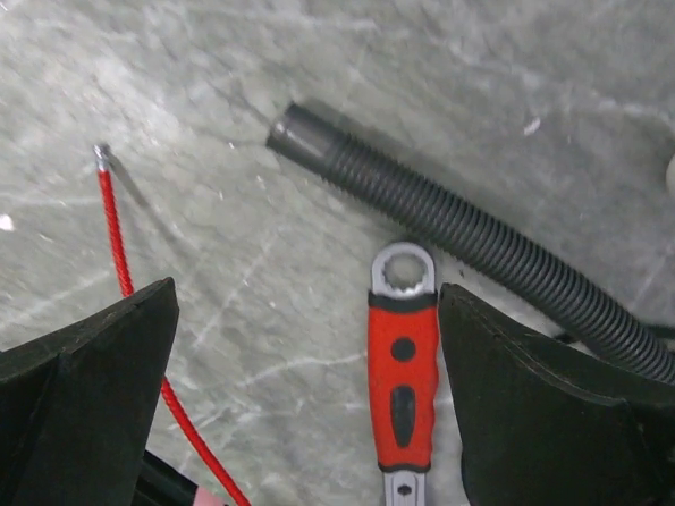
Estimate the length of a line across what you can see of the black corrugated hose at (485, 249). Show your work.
Physical size ≈ 2.4 cm
Edge pixels: (474, 268), (504, 221)
Size in pixels = √((504 − 474)² + (268 − 221)²) = 56 px
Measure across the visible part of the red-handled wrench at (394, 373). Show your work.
Physical size ≈ 3.6 cm
Edge pixels: (368, 373), (438, 373)
Size in pixels = 438 − 368 = 70 px
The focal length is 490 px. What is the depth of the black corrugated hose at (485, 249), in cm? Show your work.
Depth = focal length × physical size ÷ size in pixels = 490 × 2.4 ÷ 56 = 21.0 cm
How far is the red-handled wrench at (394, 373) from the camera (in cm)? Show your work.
Depth = focal length × physical size ÷ size in pixels = 490 × 3.6 ÷ 70 = 25.2 cm
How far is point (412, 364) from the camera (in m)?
0.25
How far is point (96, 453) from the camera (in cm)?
9.8
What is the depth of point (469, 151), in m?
0.23
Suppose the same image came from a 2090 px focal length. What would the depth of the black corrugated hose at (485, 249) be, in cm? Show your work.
Depth = focal length × physical size ÷ size in pixels = 2090 × 2.4 ÷ 56 = 89.6 cm
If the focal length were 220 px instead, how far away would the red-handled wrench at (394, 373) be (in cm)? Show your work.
Depth = focal length × physical size ÷ size in pixels = 220 × 3.6 ÷ 70 = 11.3 cm
